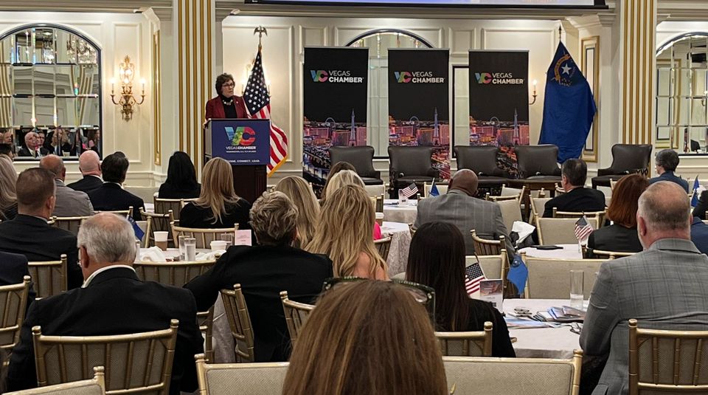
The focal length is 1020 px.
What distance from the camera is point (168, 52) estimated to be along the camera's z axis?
548 inches

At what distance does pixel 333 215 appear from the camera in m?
4.77

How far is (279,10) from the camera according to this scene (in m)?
14.6

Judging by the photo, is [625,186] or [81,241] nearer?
[81,241]

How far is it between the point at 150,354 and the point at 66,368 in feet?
0.89

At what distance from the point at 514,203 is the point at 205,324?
4.86 m

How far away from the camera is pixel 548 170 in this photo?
1473 centimetres

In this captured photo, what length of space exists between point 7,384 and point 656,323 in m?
2.28

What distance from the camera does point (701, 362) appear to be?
348cm

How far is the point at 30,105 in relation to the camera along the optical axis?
14.8 metres

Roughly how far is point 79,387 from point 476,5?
12.7 m

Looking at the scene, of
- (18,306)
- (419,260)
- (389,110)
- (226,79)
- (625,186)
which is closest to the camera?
(419,260)

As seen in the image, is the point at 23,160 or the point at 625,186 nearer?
the point at 625,186

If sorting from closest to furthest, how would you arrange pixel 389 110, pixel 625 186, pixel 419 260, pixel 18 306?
1. pixel 419 260
2. pixel 18 306
3. pixel 625 186
4. pixel 389 110

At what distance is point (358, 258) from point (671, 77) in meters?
13.2

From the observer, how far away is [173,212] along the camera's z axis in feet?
28.1

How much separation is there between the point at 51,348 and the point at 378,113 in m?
12.6

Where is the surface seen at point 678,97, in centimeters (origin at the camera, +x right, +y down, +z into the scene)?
(531, -164, 1667)

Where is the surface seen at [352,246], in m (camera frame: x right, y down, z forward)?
(-0.01, 0.23, 4.70)

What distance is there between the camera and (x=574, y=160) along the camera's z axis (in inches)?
338

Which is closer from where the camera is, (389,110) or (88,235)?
(88,235)

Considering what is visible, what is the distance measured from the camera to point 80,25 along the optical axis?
14.7 m

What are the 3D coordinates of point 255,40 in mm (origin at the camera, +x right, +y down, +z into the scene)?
(-1471, -2347, 15219)
